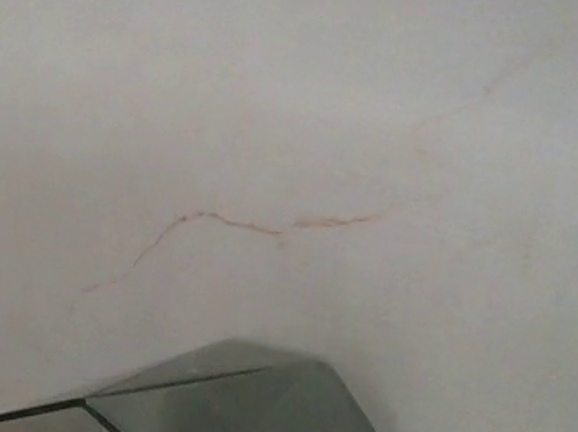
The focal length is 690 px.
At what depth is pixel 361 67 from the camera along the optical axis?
0.219 m

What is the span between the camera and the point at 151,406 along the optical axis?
147 millimetres

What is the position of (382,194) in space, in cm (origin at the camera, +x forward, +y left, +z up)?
(21.4, -2.7, 0.6)

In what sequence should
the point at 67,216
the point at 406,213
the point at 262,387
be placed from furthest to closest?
the point at 67,216 → the point at 406,213 → the point at 262,387

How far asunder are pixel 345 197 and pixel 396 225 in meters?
0.018

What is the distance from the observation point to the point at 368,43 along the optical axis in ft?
0.719

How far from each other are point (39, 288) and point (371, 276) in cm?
14.0

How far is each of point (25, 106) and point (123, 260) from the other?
0.083 metres

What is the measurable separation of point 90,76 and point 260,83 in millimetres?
75

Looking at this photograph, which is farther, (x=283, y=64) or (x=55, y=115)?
(x=55, y=115)

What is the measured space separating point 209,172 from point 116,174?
41 millimetres

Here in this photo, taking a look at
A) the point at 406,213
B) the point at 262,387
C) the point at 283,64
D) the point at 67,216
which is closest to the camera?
the point at 262,387

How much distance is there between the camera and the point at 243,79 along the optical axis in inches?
9.32

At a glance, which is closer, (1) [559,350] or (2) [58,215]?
(1) [559,350]

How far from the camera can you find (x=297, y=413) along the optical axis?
0.184 m

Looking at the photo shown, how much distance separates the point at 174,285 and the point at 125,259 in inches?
0.96

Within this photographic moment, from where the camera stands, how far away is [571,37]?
0.195m

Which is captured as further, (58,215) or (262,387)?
(58,215)

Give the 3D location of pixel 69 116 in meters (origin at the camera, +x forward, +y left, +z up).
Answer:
(0.270, 0.087, 0.039)

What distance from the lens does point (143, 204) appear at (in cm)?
25.2

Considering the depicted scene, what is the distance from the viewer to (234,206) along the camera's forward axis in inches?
9.26

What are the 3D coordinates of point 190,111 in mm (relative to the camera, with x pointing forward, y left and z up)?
(245, 35, 36)

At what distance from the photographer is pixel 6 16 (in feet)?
0.948
